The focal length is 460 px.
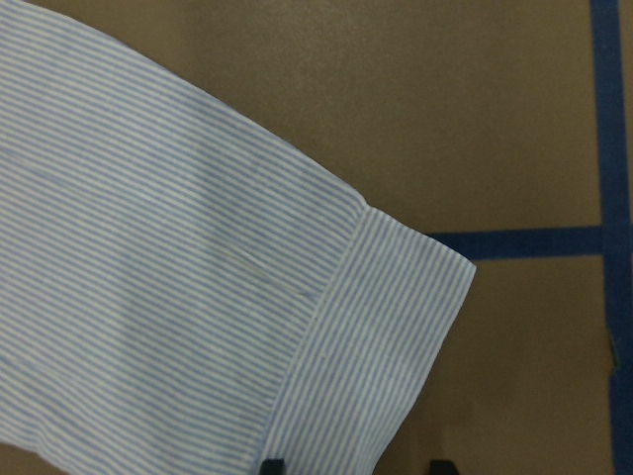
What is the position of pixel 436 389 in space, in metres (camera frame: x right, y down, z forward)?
(0.040, 0.052, 0.155)

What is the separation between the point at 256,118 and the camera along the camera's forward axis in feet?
0.52

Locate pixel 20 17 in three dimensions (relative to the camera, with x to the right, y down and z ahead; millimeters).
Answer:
(-105, -77, 161)

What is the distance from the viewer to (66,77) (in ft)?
0.52

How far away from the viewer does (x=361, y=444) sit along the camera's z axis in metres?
0.15

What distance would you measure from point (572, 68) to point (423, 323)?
10.1 centimetres

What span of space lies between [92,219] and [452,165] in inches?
4.91

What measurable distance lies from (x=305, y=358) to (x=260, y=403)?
0.80 inches

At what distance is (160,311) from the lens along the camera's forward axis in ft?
0.50

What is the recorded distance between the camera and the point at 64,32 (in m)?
0.16

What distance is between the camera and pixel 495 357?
155mm

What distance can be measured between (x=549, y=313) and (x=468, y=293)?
0.092 ft

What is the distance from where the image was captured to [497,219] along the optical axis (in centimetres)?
15.6

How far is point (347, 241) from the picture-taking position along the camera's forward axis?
0.505ft

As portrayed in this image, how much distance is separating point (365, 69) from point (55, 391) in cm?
14.9

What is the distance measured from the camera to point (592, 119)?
0.511ft

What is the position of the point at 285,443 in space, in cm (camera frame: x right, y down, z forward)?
(-1.0, 6.6, 14.6)

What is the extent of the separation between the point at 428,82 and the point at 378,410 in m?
0.11
